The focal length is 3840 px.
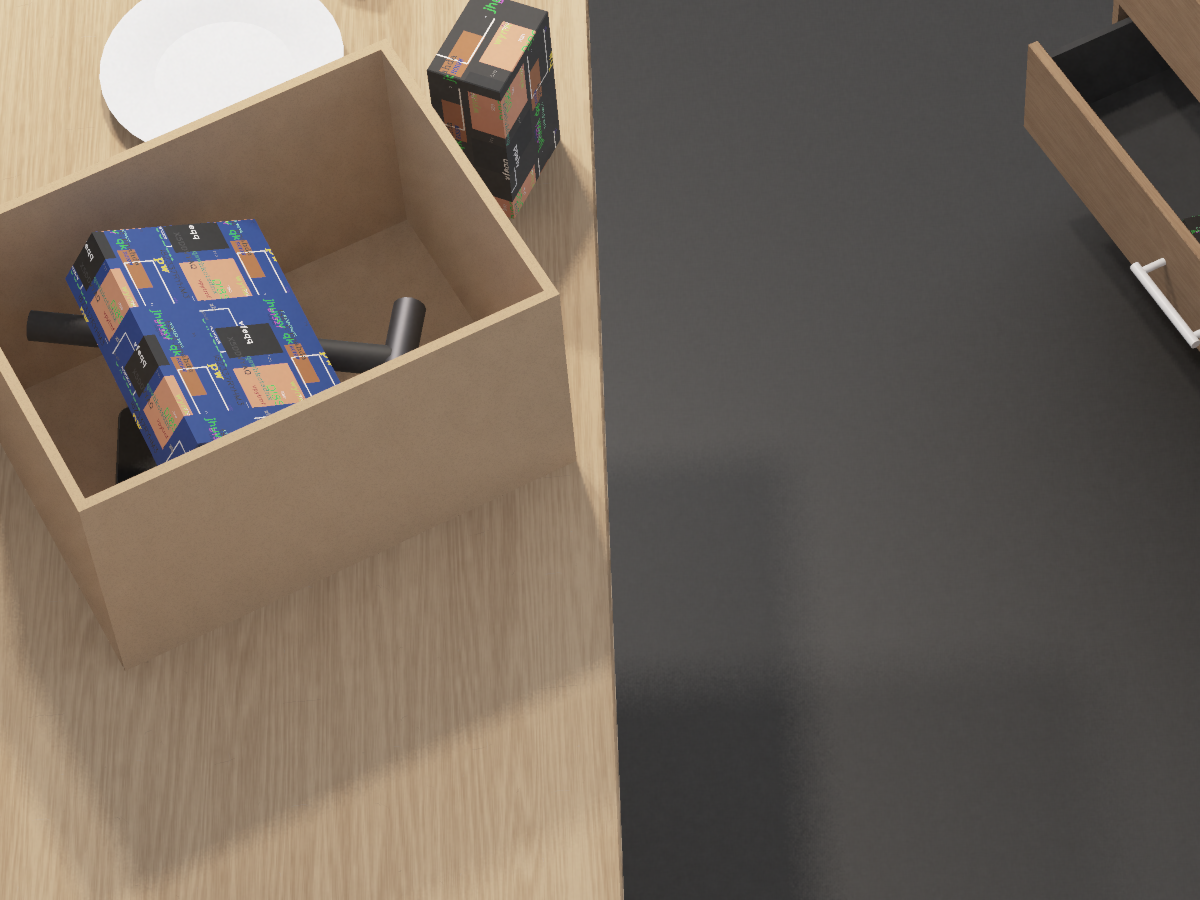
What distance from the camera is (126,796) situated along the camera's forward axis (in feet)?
9.644

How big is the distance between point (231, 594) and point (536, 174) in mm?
495

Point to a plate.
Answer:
(208, 57)

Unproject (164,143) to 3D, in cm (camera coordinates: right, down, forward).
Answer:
(-34.3, -24.2, 302.8)

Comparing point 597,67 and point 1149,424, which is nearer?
point 1149,424

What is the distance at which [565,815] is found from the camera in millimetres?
2909

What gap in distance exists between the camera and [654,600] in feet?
13.416

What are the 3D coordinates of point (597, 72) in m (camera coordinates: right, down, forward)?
(-0.003, -0.444, 4.523)

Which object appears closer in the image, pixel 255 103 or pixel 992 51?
pixel 255 103

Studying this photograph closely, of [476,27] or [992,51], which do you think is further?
[992,51]

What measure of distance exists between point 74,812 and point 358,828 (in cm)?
22.0

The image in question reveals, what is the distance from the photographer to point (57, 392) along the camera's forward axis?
316.3 centimetres

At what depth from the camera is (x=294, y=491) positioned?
2940 mm

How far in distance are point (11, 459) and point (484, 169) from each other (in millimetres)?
460

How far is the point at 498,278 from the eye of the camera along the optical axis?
3.039m

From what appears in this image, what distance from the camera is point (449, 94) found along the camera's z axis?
3.144 m

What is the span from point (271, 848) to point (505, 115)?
25.40 inches

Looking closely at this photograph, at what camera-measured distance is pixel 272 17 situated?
338.3 centimetres
